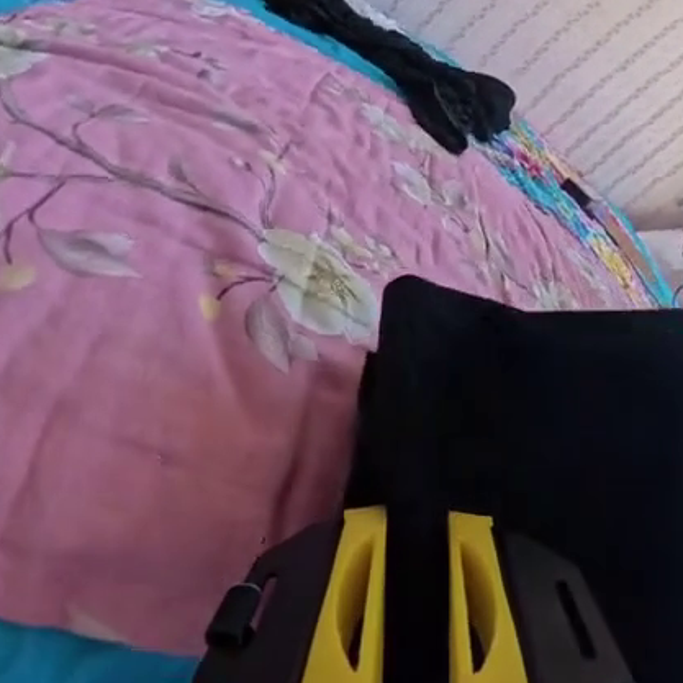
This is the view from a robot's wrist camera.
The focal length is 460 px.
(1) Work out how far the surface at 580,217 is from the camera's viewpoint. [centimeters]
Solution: 128.6 centimeters
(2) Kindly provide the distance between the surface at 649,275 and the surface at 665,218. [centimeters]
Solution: 93.5 centimeters
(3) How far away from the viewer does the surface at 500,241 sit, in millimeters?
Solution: 680 millimeters
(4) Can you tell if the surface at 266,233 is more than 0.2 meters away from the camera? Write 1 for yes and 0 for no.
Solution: 1
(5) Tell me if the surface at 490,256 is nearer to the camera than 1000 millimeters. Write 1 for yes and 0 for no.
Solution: 1
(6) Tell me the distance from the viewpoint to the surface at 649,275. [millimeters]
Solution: 1596 millimeters
